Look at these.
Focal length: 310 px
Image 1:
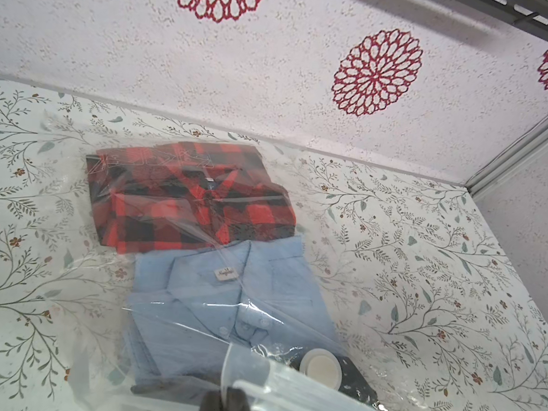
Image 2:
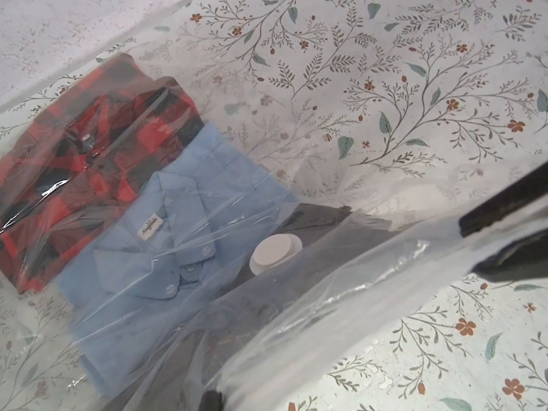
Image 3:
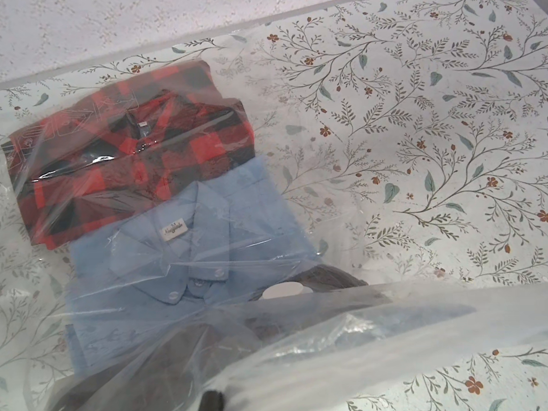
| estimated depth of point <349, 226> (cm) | 42.6 |
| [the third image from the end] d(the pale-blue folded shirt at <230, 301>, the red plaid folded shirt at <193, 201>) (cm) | 16.7 |
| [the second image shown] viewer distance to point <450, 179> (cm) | 40.7 |
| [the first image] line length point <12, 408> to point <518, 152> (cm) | 110.4 |
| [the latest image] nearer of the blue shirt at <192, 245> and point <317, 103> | blue shirt at <192, 245> |
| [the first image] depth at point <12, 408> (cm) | 26.4 |
